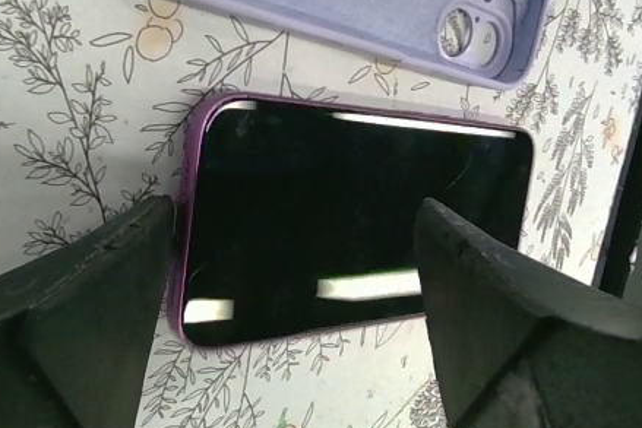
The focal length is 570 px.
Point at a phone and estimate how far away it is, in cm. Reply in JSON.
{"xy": [301, 195], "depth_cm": 16.7}
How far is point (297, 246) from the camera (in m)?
0.170
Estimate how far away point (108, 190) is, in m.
0.144
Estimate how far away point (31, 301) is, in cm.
7.9
